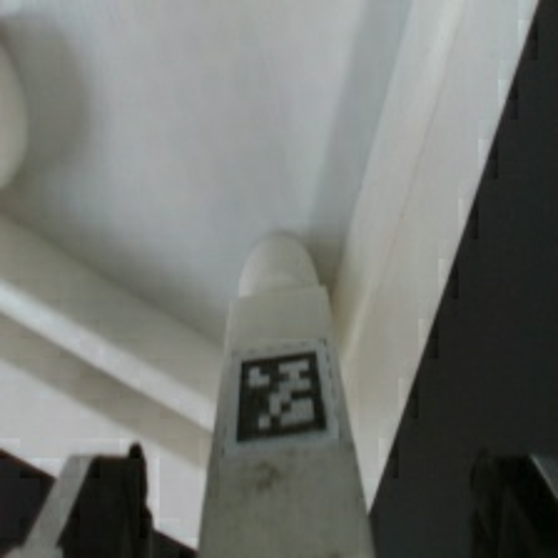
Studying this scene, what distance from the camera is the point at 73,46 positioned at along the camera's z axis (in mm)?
137

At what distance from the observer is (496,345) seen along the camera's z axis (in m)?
0.17

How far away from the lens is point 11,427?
145 mm

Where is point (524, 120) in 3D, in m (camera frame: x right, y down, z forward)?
(0.091, -0.033, 0.149)

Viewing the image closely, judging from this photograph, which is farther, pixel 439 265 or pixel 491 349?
pixel 491 349

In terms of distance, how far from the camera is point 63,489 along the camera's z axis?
7.5 cm

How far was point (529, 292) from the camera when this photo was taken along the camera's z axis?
0.537ft

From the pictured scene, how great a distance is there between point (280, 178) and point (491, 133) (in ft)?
0.23

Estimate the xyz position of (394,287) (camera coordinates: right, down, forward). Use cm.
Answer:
(3.7, 0.2, 13.0)

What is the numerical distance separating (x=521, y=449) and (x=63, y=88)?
20.6cm

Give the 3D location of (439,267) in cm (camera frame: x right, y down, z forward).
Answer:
(5.1, -0.1, 12.8)

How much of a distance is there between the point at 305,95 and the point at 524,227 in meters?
0.09

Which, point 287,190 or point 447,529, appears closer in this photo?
point 287,190

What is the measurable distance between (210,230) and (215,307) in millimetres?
18

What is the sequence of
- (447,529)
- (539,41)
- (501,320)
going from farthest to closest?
(447,529)
(501,320)
(539,41)

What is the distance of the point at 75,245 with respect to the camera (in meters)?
0.15

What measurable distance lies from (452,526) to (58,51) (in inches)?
7.82

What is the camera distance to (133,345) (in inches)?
5.63

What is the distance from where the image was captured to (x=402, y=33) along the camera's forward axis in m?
0.14

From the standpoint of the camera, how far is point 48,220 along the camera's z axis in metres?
0.15

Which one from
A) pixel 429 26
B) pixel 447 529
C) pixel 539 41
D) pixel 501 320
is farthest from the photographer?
pixel 447 529

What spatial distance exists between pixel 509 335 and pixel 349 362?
0.261ft

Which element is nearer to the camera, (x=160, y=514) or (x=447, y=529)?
(x=160, y=514)
